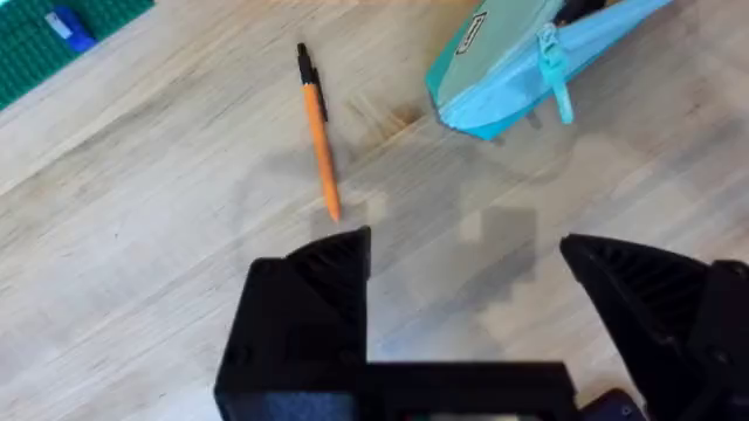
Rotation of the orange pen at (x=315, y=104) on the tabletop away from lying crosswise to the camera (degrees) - 80 deg
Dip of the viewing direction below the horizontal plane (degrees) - 88 deg
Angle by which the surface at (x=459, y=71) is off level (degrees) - 69 deg
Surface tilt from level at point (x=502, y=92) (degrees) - 72 deg
